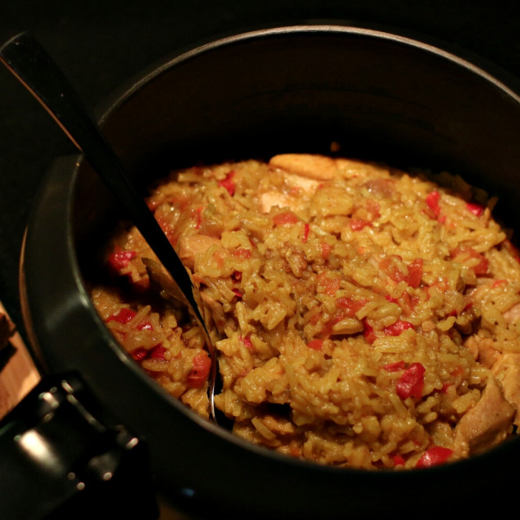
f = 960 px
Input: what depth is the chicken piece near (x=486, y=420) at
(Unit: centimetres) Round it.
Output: 40
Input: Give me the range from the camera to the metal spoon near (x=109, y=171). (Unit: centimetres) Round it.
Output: 40
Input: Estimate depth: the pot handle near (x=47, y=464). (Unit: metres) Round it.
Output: 0.33
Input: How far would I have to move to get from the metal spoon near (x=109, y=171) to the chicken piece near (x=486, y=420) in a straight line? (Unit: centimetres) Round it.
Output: 19
